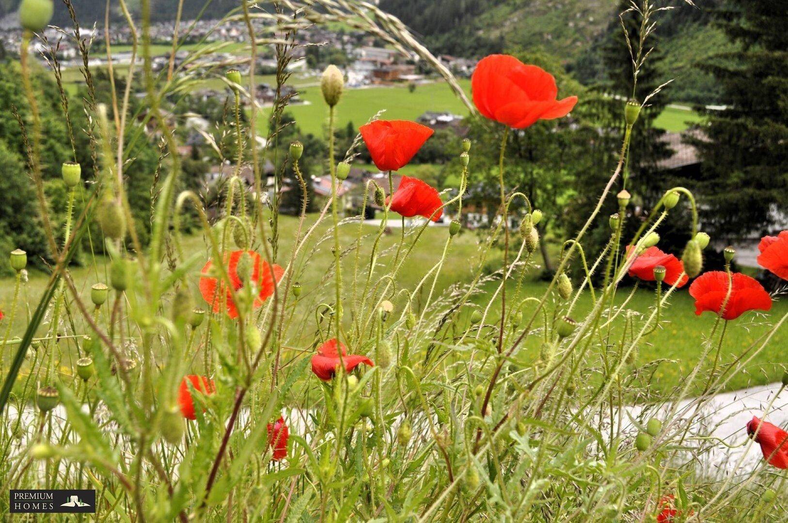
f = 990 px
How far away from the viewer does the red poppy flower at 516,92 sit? About 65.5 centimetres
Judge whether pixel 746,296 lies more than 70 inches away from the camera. No
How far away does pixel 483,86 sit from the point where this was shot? About 66.6 centimetres
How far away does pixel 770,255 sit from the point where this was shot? About 81.6 centimetres
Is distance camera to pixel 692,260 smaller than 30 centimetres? No
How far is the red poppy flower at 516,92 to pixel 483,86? About 2.4 centimetres
